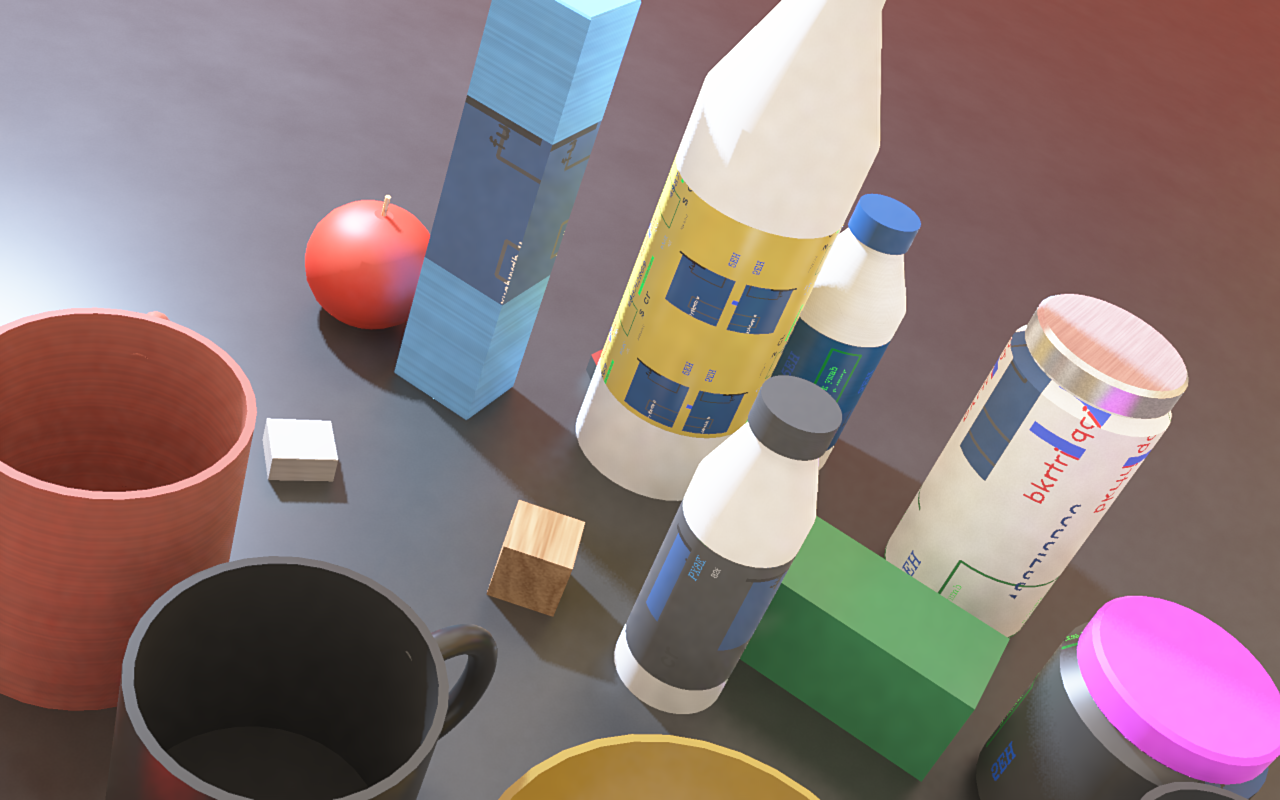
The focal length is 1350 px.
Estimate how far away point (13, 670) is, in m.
0.438
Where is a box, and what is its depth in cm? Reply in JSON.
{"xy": [510, 192], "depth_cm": 55.8}
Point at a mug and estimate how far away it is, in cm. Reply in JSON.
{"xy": [287, 688], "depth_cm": 45.1}
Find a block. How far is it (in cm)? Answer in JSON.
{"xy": [874, 649], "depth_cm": 52.7}
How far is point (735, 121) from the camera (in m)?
0.520
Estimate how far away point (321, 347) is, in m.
0.634
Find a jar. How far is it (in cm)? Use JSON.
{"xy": [1137, 712], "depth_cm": 47.2}
